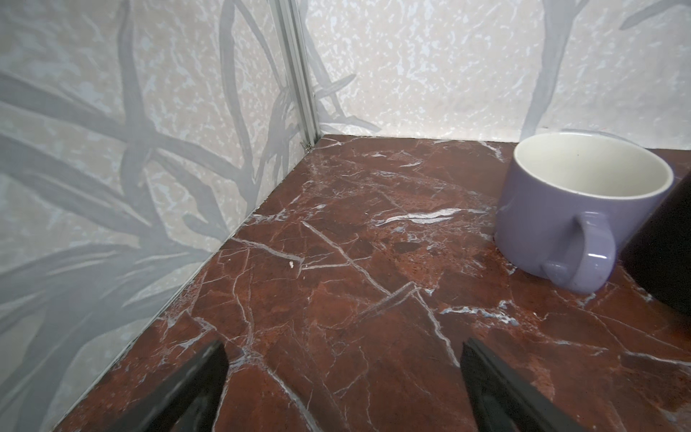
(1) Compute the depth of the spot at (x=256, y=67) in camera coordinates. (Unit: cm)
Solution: 38 cm
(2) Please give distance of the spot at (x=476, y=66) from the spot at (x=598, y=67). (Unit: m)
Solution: 0.15 m
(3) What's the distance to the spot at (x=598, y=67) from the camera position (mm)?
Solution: 320 mm
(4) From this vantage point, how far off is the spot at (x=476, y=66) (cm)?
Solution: 37 cm
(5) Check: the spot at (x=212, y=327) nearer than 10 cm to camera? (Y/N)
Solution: N
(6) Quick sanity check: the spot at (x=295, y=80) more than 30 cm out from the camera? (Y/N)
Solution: Y
